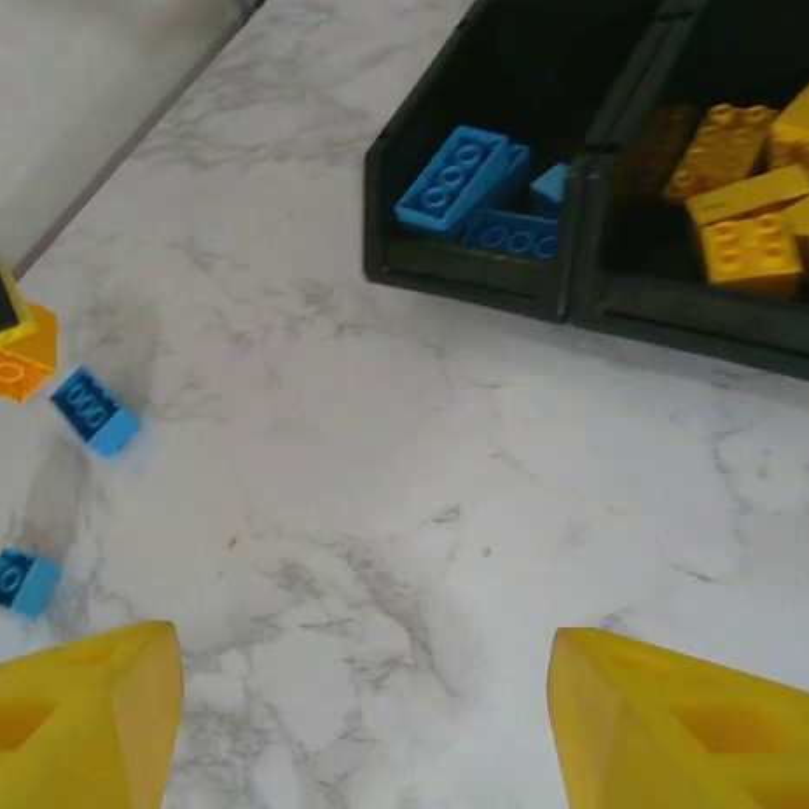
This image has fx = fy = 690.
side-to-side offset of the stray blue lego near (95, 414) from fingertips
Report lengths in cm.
left: 16.8 cm
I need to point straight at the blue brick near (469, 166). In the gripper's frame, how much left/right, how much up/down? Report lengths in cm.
right: 5.4 cm, up: 2.9 cm
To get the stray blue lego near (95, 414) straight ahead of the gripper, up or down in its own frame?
down
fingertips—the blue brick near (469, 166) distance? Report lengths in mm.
327 mm
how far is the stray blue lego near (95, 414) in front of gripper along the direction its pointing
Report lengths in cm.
30.8 cm
